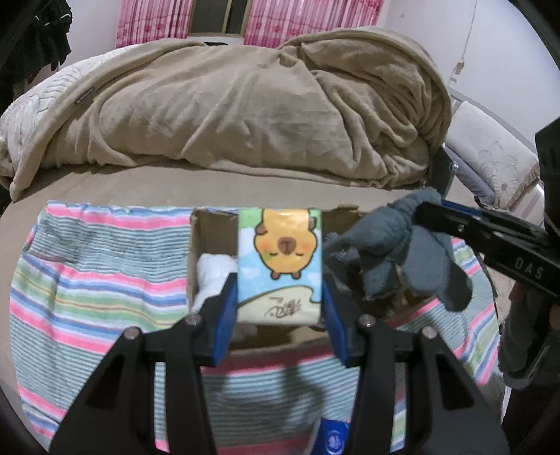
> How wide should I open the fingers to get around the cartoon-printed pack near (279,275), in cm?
Around 4.3 centimetres
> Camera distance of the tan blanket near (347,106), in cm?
Around 38.3 centimetres
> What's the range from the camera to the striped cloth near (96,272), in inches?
Around 7.1 inches
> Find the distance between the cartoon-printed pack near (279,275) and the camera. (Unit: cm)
Around 10.8 centimetres
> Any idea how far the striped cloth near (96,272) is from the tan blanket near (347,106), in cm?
Around 51.2 centimetres
